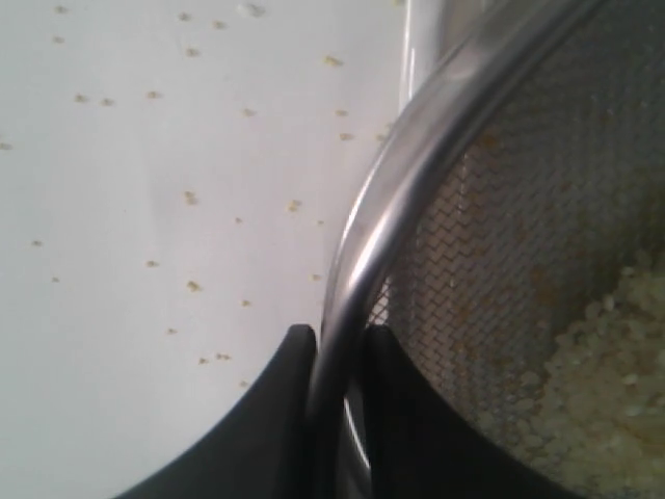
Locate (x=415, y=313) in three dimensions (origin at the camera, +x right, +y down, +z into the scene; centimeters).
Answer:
(2.2, 2.2, 13.1)

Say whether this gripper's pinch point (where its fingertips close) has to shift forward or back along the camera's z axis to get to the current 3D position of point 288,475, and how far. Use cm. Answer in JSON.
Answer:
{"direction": "back", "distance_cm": 5.6}

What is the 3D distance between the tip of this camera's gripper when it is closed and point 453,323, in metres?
0.03

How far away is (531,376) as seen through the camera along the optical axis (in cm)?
13.1

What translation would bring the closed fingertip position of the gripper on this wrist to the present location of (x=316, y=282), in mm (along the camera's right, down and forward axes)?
(-6, -16, 21)

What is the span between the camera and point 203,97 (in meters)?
0.12

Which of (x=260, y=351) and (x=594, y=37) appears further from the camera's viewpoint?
(x=260, y=351)

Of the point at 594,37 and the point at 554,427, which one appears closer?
the point at 594,37

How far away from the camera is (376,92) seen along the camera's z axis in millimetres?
122

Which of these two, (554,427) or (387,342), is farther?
(554,427)

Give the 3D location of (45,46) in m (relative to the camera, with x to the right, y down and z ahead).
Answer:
(-0.066, -0.042, 0.119)

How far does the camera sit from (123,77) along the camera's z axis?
12.2 centimetres

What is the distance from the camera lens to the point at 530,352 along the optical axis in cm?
13.0

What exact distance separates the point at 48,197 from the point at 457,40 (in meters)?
0.11

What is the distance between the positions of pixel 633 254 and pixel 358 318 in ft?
0.23

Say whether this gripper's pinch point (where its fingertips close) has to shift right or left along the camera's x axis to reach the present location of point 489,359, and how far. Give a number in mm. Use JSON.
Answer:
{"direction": "right", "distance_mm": 39}

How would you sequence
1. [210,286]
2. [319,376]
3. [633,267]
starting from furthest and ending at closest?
[210,286], [633,267], [319,376]

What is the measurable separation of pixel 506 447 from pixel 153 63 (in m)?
0.13

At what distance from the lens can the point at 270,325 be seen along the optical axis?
5.74 inches

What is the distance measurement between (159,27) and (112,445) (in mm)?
125

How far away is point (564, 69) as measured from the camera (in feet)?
0.36

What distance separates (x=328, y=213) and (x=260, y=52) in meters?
0.04

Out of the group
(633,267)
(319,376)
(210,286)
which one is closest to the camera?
(319,376)

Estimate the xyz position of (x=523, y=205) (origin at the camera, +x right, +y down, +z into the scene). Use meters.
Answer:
(0.045, -0.005, 0.120)

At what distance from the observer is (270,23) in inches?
4.60

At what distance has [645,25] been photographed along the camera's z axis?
0.11 metres

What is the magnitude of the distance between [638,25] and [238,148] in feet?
0.30
